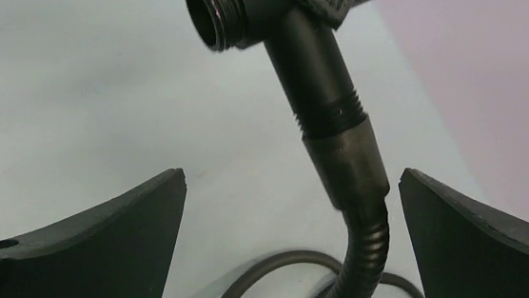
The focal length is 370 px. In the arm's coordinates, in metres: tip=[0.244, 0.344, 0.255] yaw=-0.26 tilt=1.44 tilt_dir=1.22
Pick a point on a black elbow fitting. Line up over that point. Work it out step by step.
Black elbow fitting: pixel (314, 74)
Spot straight below the gripper: (156, 269)
Offset right in the image: about -0.023 m (as if seen from straight overhead; perspective puts the point's pixel right of the landing spot)
Offset up in the image: about 0.005 m
Image right, in the arm's axes = (cos(yaw), sin(yaw)) = (cos(-0.26), sin(-0.26)) = (0.966, -0.257)
Image up, in the arm's axes = (-sin(yaw), cos(yaw)) = (0.257, 0.966)
Move = offset right * image right + offset up * image up = -0.023 * (0.966, -0.257) + 0.005 * (0.257, 0.966) = (-0.021, 0.011) m
Target = tip + move = (0.244, 0.344) + (-0.021, 0.011) = (0.223, 0.355) m
Length of the move = sqrt((-0.021)^2 + 0.011^2) = 0.024 m
Lined up before moving (within 0.02 m)? 0.024 >= 0.02, so no
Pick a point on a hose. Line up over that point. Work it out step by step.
Hose: pixel (364, 250)
Spot straight below the gripper: (156, 269)
Offset right in the image: about 0.008 m
Offset up in the image: about -0.034 m (as if seen from straight overhead; perspective puts the point's pixel above the landing spot)
Image right, in the arm's axes = (cos(yaw), sin(yaw)) = (cos(-0.26), sin(-0.26)) = (0.966, -0.257)
Image up, in the arm's axes = (-sin(yaw), cos(yaw)) = (0.257, 0.966)
Move = offset right * image right + offset up * image up = 0.008 * (0.966, -0.257) + (-0.034) * (0.257, 0.966) = (-0.001, -0.035) m
Target = tip + move = (0.244, 0.344) + (-0.001, -0.035) = (0.243, 0.309) m
Length of the move = sqrt((-0.001)^2 + (-0.035)^2) = 0.035 m
Lined up before moving (within 0.02 m)? 0.035 >= 0.02, so no
